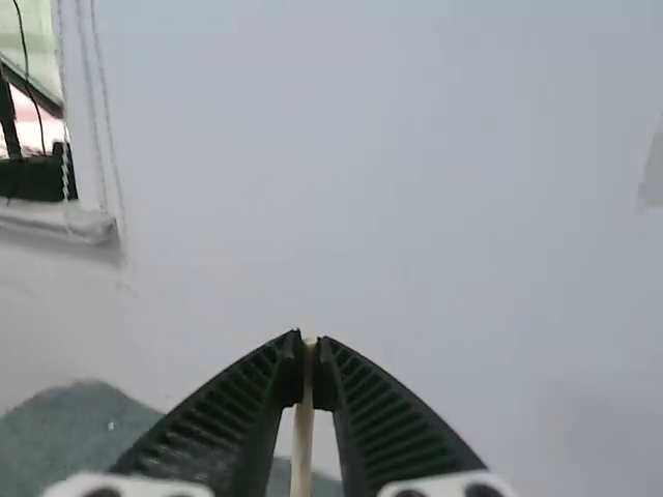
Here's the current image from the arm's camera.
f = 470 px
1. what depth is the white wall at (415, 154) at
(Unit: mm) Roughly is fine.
393
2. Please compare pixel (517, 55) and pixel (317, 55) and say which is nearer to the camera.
pixel (517, 55)
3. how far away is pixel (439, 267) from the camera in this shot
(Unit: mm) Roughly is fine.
414
